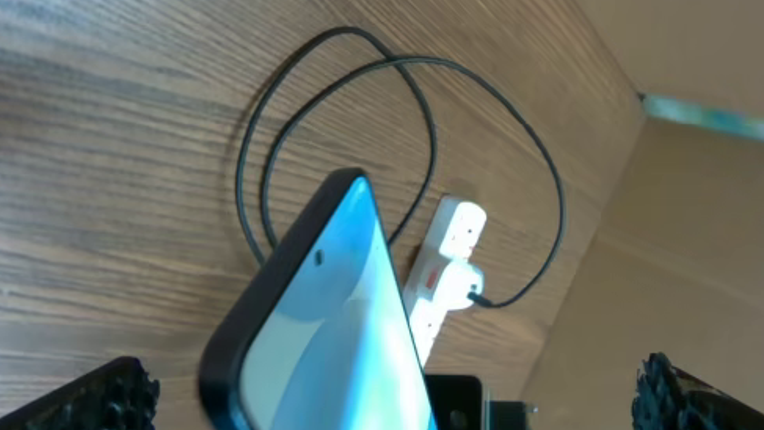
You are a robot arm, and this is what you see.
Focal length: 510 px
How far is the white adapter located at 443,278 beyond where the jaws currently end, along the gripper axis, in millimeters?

332 mm

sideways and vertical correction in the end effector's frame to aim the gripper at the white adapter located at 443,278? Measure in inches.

right: 1.5 in and down: 7.9 in

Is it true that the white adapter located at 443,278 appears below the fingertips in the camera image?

no

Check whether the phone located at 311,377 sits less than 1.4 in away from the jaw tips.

yes

